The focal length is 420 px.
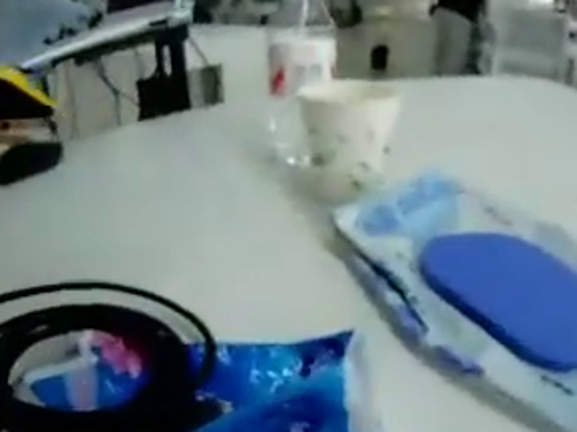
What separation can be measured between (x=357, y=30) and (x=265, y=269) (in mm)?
4798

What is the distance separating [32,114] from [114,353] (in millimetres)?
132

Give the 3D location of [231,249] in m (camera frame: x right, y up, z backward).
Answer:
(-0.035, -0.020, -0.261)

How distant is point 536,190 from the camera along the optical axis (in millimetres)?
318

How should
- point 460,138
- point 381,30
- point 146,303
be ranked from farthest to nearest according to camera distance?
1. point 381,30
2. point 460,138
3. point 146,303

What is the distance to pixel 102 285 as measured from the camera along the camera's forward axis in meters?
0.216

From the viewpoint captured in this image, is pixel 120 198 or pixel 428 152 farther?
pixel 428 152

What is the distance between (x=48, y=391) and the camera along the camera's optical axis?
129 millimetres

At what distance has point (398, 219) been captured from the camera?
251 millimetres

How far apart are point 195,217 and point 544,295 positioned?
0.758 feet

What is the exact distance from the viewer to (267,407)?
0.387ft

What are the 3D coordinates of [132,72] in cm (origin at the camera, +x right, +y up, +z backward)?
(-65.2, 59.8, -159.5)

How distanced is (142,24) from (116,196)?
1.073ft

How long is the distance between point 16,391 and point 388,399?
147mm

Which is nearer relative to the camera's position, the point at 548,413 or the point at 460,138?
the point at 548,413

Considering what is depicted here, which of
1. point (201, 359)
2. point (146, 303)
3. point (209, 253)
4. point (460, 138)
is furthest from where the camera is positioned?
point (460, 138)

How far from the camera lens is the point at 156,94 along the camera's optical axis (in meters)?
1.664

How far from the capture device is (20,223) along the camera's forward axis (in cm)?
32.6

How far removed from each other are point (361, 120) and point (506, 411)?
0.637 feet

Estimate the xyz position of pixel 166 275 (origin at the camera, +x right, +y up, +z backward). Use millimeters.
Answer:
(-73, -33, -241)

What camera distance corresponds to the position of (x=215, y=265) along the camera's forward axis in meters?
0.247

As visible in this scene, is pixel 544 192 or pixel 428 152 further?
pixel 428 152

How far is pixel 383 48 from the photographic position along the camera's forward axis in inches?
172.13
